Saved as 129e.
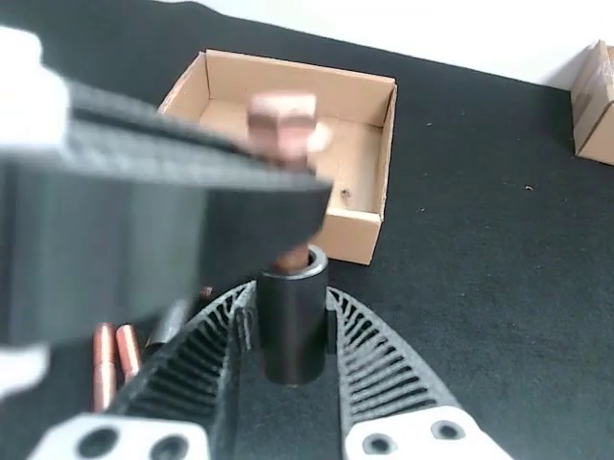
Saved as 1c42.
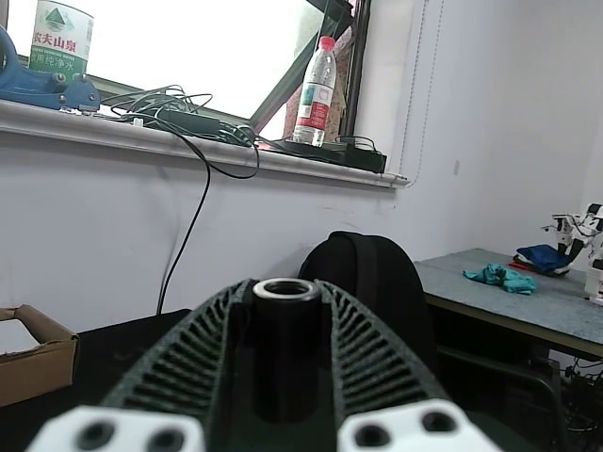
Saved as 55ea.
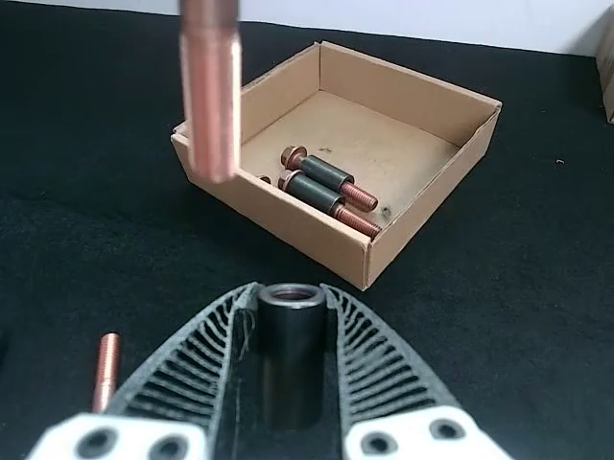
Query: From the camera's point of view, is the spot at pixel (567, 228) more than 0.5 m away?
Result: Nope
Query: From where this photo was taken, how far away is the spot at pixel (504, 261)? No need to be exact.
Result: About 0.26 m
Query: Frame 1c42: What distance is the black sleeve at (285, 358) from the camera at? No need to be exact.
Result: About 0.12 m
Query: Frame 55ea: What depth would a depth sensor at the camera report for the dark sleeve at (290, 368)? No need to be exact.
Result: About 0.12 m
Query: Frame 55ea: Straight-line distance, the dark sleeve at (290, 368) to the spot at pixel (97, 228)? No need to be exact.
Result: About 0.24 m
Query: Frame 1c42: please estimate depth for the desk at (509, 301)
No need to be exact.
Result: About 1.14 m
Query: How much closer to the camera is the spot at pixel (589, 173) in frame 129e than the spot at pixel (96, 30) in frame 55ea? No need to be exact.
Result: 0.19 m
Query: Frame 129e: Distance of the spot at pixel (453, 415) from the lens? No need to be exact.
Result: About 0.08 m
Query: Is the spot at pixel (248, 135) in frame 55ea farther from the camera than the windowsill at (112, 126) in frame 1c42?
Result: Nope
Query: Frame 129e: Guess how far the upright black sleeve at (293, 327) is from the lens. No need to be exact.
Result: About 0.12 m
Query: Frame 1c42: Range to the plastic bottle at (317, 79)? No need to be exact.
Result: About 0.81 m
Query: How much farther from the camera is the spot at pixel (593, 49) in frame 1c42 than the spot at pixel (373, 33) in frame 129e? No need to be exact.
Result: 1.25 m
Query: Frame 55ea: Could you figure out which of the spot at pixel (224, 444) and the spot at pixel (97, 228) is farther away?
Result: The spot at pixel (97, 228)
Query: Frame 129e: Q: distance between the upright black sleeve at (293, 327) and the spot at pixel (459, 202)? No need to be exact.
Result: About 0.25 m
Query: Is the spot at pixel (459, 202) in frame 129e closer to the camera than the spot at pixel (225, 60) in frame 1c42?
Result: Yep
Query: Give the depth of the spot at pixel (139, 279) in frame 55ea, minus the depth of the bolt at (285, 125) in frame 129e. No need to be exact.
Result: 0.18 m
